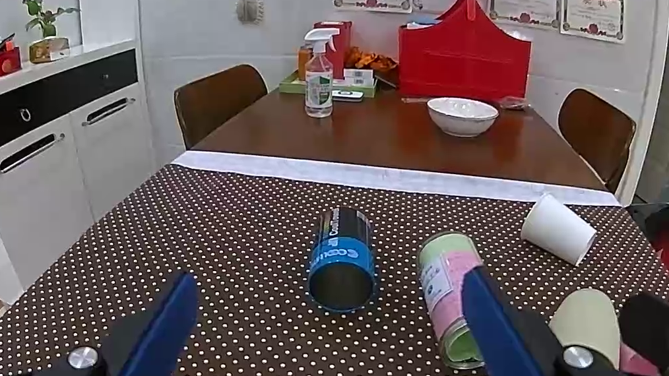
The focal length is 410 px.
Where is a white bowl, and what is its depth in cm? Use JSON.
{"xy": [461, 117], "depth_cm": 84.7}
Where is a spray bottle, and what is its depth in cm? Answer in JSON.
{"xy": [318, 70], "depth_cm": 97.3}
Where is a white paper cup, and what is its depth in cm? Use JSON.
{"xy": [553, 227], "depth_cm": 45.2}
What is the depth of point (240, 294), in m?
0.420
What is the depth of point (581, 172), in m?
0.717
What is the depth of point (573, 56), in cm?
125.6
